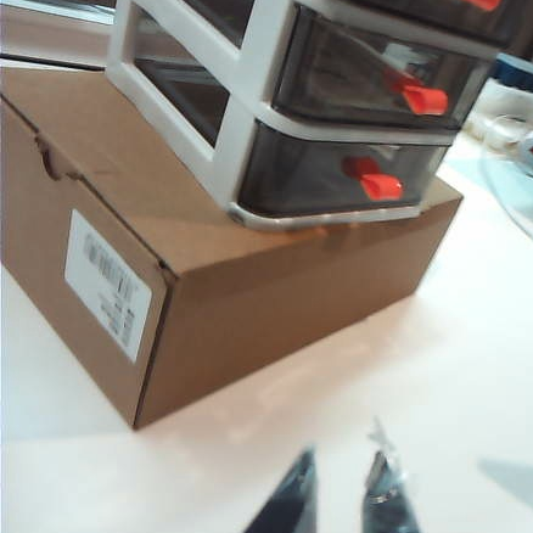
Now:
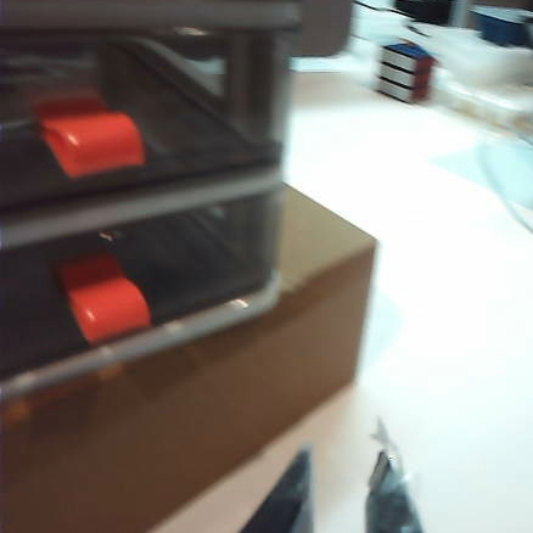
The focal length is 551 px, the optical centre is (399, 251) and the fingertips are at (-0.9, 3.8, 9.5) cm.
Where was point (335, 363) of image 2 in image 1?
[415, 272]
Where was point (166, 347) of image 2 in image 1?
[376, 220]
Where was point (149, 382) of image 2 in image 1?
[363, 239]
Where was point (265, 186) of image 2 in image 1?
[448, 142]
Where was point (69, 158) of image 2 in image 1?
[419, 106]
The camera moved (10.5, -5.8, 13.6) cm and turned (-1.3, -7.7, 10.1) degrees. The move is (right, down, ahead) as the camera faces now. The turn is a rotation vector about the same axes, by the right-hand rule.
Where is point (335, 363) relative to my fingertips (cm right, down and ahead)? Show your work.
Same point in image 1: (415, 272)
Lens distortion: small
Corrected for the turn = (415, 272) rotated by (1.3, 7.7, -10.1) degrees = (492, 250)
Parallax in x = 492 - 335 = 157 px
Pixels from centre = 492 - 399 = 93 px
Depth = (focal length · move right - pixels from centre · move ahead) / parallax = (551 · 10.5 - 93 · 13.6) / 157 = (5785.5 - 1264.8) / 157 = 4520.7 / 157 = 28.8 cm
Right of the camera = (x - centre x) · depth / focal length = (335 - 399) · 28.8 / 551 = -3.3 cm
Down from the camera = (y - centre y) · depth / focal length = (363 - 251) · 28.8 / 551 = 5.9 cm
Offset = (right, down, depth) - fingertips = (-3.3, 5.9, 28.8) - (-0.9, 3.8, 9.5) = (-2.4, 2.1, 19.3) cm
Between the fingers? no
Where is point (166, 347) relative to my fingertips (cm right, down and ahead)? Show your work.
Same point in image 1: (376, 220)
Lens distortion: small
Corrected for the turn = (376, 220) rotated by (1.3, 7.7, -10.1) degrees = (444, 205)
Parallax in x = 444 - 166 = 278 px
Pixels from centre = 444 - 399 = 45 px
Depth = (focal length · move right - pixels from centre · move ahead) / parallax = (551 · 10.5 - 45 · 13.6) / 278 = (5785.5 - 612) / 278 = 5173.5 / 278 = 18.6 cm
Right of the camera = (x - centre x) · depth / focal length = (166 - 399) · 18.6 / 551 = -7.9 cm
Down from the camera = (y - centre y) · depth / focal length = (347 - 251) · 18.6 / 551 = 3.2 cm
Offset = (right, down, depth) - fingertips = (-7.9, 3.2, 18.6) - (-0.9, 3.8, 9.5) = (-7.0, -0.6, 9.1) cm
Between the fingers? no
